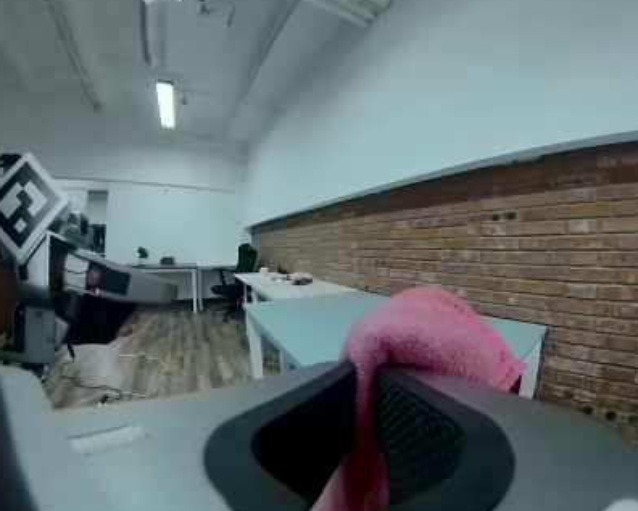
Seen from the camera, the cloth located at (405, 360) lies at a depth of 0.096 metres.
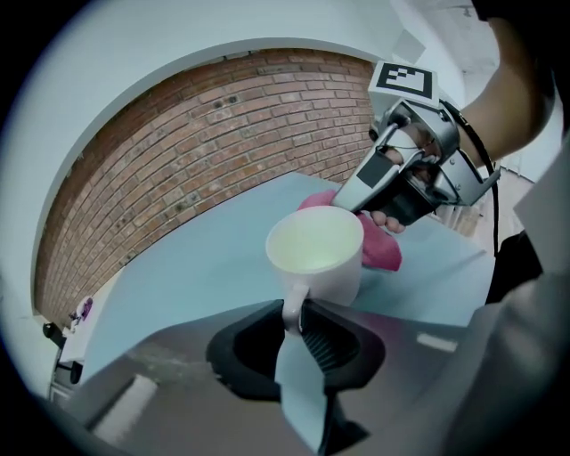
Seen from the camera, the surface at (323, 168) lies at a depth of 0.750 metres.
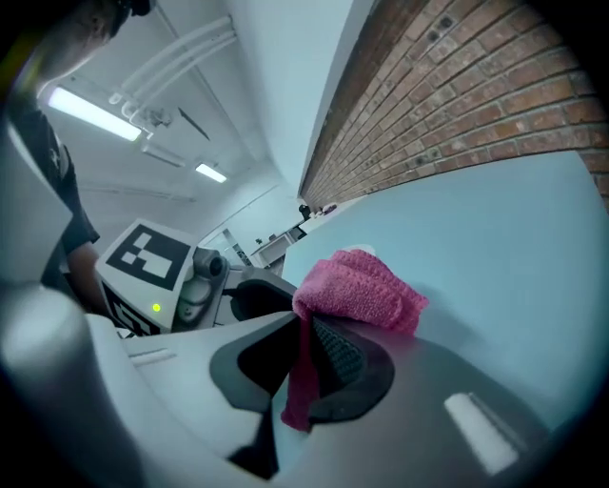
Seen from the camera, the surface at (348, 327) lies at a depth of 0.079 metres.
